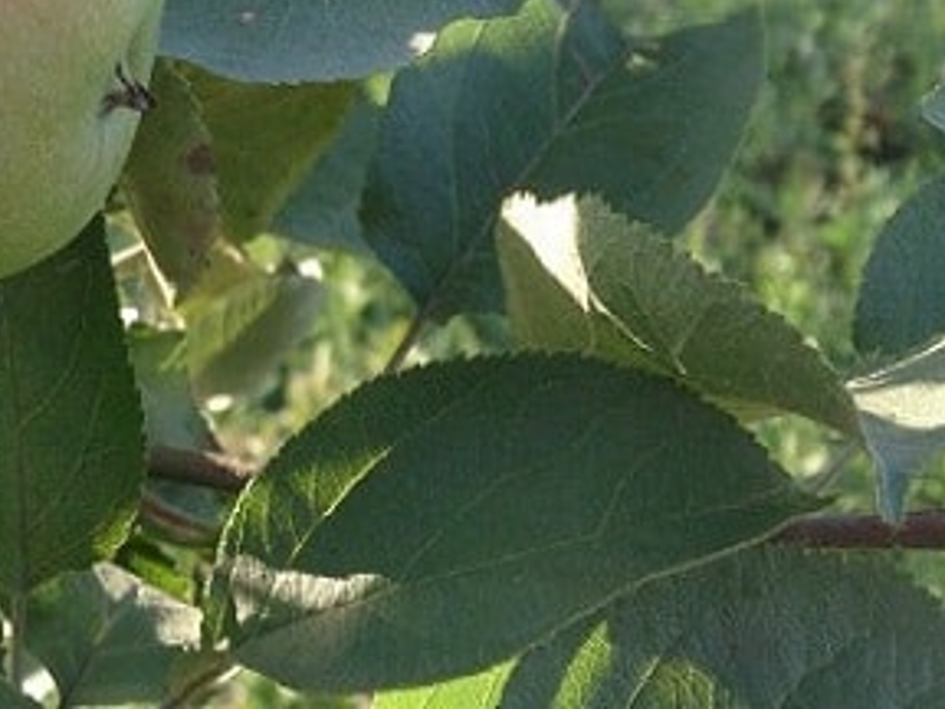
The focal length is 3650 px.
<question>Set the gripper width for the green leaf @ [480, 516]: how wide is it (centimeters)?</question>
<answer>3.7 centimeters</answer>
